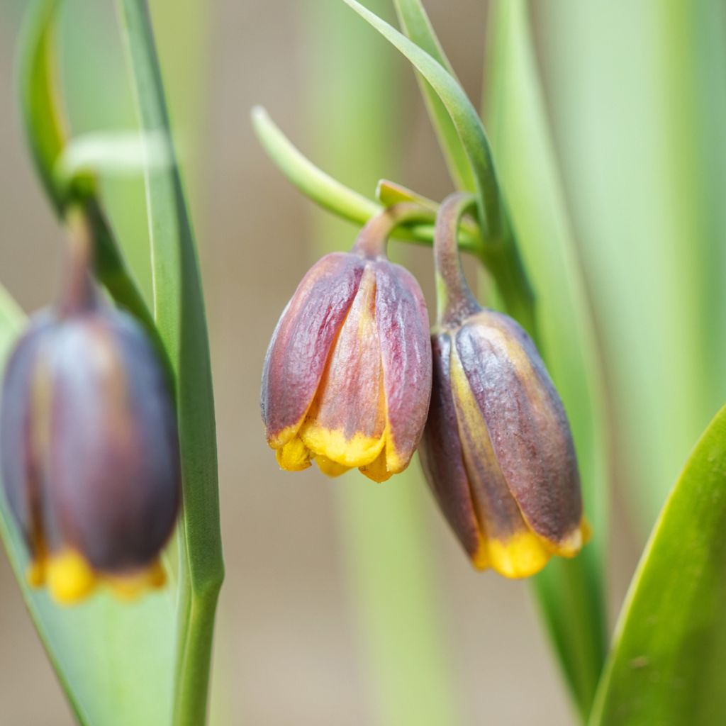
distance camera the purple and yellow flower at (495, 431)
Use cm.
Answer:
14
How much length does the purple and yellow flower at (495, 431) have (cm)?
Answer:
4
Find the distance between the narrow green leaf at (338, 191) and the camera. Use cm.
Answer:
15
